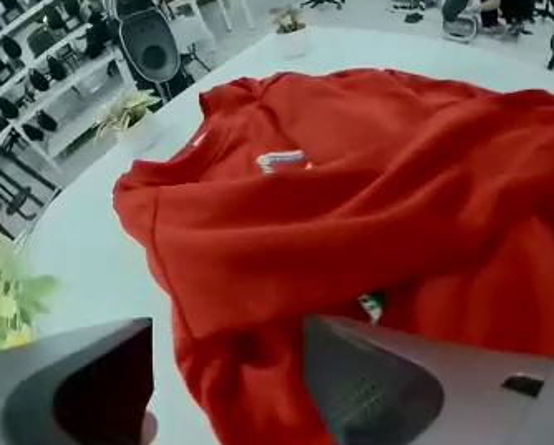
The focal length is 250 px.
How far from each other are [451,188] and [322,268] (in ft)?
0.331

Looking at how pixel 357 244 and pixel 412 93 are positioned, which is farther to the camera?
pixel 412 93

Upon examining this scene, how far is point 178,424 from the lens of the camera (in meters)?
0.135

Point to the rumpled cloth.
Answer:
[407, 203]

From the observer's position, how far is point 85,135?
226.8 cm

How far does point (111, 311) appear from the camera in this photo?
0.184 meters

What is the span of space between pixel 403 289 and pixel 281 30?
14.94 inches

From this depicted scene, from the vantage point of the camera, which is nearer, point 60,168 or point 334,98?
point 334,98

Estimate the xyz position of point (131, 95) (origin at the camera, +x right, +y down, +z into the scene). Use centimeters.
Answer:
(-18.2, -16.1, 25.8)

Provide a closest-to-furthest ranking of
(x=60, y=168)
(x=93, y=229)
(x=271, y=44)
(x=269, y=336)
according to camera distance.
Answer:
(x=269, y=336) → (x=93, y=229) → (x=271, y=44) → (x=60, y=168)

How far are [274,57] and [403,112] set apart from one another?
276 millimetres

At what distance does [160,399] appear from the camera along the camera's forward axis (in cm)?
14.5

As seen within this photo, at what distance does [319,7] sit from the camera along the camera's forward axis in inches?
113.25

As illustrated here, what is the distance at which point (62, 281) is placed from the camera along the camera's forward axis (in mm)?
207

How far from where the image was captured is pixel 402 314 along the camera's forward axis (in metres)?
0.140

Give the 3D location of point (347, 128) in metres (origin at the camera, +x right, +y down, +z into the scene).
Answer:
(0.064, -0.081, 0.210)

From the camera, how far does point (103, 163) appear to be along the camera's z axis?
0.312 meters

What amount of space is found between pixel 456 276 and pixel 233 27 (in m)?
4.186
